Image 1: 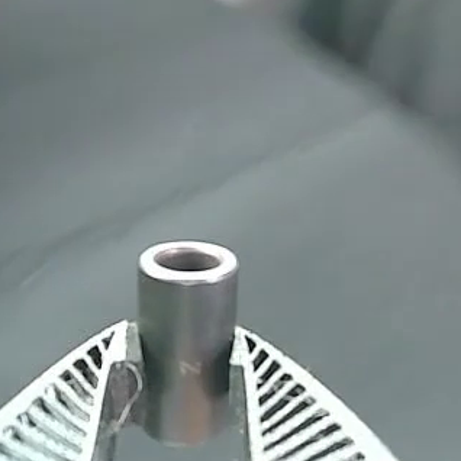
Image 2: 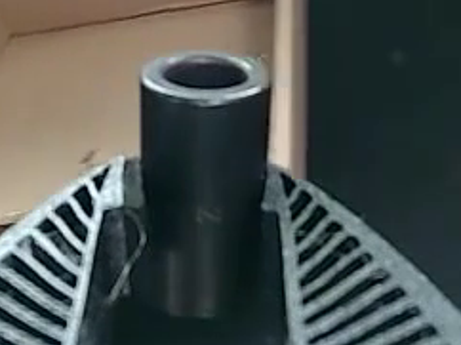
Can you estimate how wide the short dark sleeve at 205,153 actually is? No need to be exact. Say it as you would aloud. Eighteen millimetres
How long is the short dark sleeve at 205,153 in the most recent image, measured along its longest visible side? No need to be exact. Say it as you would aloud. Forty millimetres
